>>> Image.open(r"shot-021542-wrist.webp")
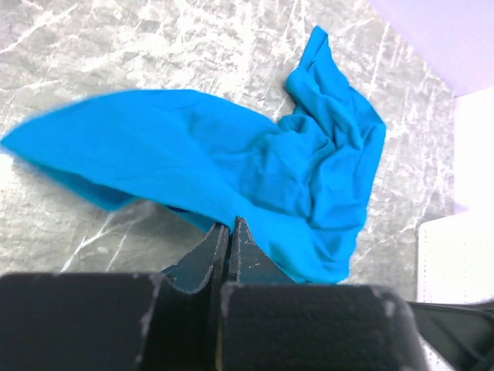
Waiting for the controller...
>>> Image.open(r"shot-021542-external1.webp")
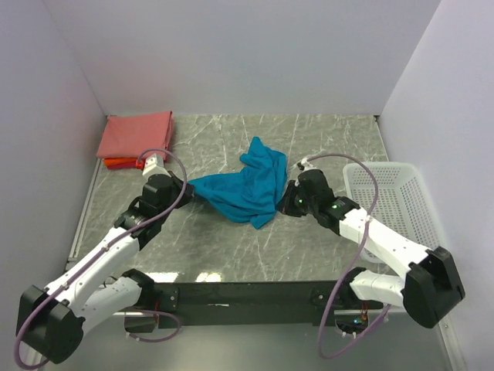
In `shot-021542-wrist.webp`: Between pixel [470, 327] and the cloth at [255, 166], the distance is two hundred fifty-seven millimetres.
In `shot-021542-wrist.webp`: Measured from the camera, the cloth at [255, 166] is three hundred twelve millimetres away.
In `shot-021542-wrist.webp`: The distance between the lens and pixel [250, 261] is ninety millimetres.
